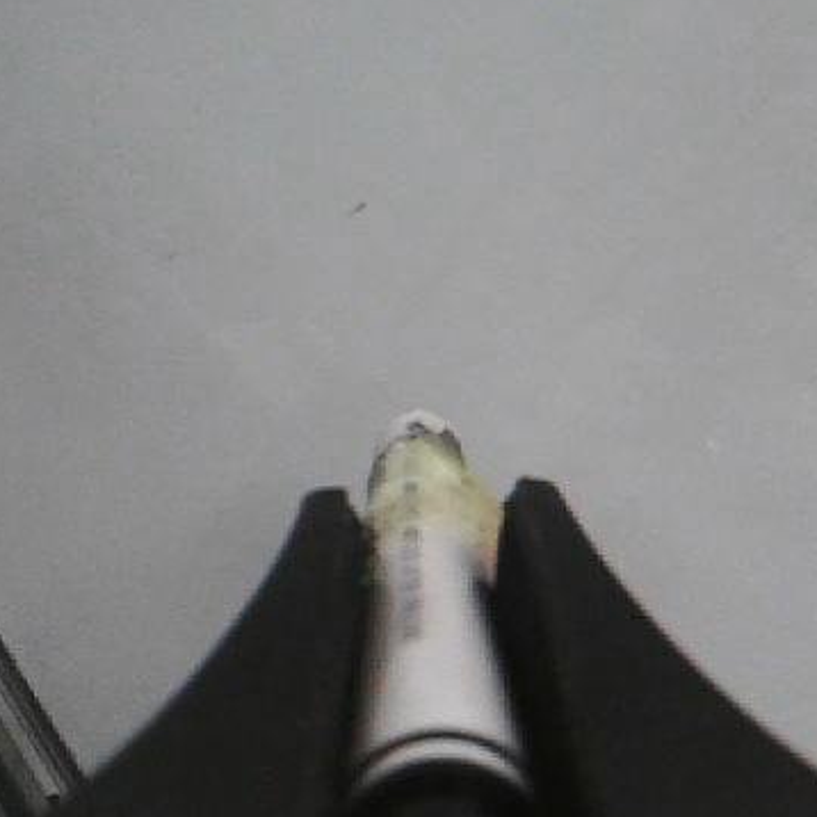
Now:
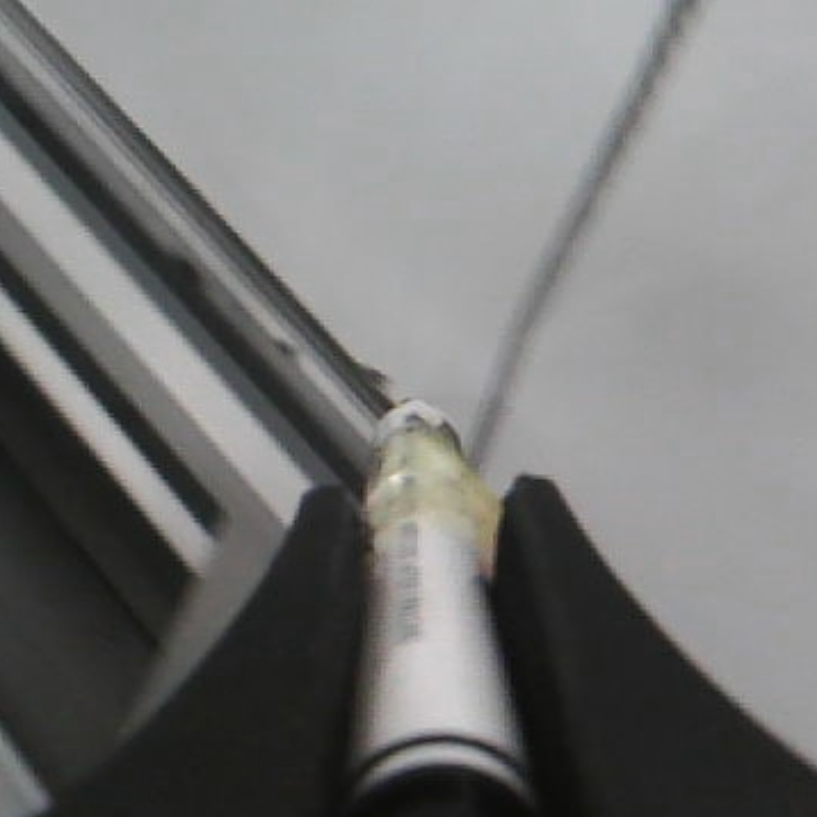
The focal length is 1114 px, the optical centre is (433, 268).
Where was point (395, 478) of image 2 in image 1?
moved
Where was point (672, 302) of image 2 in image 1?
hidden
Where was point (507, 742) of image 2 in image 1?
on the gripper
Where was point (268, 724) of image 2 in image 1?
on the gripper
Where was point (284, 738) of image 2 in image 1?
on the gripper
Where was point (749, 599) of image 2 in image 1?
out of view
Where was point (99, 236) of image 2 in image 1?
out of view
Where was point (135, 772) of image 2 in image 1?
on the gripper
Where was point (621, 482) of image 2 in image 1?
out of view
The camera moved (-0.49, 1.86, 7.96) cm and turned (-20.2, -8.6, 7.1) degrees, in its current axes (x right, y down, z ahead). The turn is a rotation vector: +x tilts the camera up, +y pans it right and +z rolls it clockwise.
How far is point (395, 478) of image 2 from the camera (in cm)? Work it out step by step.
Same point in image 1: it moved, so can't triangulate
Estimated depth: about 13.1 cm
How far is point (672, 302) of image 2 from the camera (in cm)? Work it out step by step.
Same point in image 1: hidden, so can't triangulate
Estimated depth: about 18.7 cm
